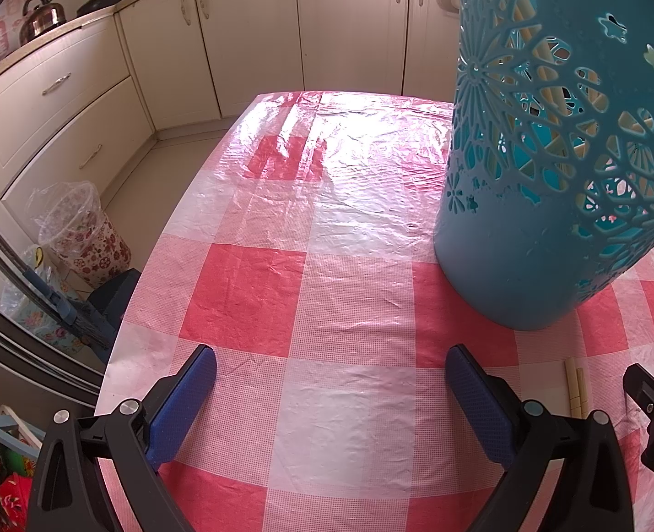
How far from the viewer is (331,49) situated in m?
0.76

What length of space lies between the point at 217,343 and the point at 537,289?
0.446 ft

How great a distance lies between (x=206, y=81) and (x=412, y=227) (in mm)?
1128

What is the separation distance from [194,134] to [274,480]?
1.33 m

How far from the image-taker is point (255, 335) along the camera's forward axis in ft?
0.39

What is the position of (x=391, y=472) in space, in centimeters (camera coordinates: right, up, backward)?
(2.4, -7.8, -8.3)

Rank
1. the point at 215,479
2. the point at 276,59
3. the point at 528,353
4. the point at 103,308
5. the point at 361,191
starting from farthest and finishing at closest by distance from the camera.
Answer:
the point at 276,59
the point at 103,308
the point at 361,191
the point at 528,353
the point at 215,479

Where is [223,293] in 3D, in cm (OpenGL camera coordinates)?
(-5.0, -1.3, -12.9)

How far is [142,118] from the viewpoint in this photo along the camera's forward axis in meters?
0.92

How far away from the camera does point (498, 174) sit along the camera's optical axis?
0.07 metres

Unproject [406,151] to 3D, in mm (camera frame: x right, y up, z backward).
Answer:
(60, 87, -196)

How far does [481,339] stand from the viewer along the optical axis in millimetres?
113

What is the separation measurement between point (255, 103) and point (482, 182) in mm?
244

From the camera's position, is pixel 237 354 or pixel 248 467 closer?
pixel 248 467

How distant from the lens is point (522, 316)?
4.11 inches

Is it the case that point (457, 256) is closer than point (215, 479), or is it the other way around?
point (215, 479)

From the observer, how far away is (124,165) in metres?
0.90

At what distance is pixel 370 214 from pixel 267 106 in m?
0.17

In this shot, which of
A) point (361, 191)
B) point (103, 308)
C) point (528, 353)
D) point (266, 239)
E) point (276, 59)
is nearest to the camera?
point (528, 353)

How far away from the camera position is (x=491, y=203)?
84 millimetres

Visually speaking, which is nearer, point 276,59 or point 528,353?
point 528,353

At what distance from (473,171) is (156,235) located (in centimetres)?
88.3

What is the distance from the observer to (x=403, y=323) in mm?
120
